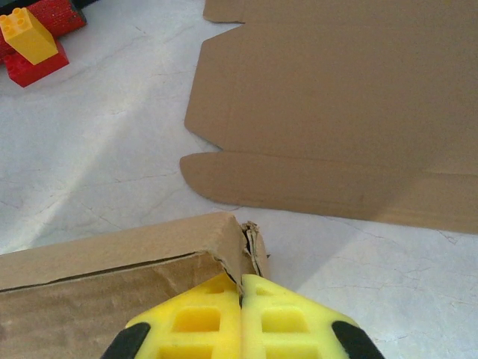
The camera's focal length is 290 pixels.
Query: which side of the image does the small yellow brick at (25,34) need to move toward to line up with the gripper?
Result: right
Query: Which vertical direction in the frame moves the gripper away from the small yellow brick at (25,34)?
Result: down
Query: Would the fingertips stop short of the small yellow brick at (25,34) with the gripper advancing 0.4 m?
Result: No.
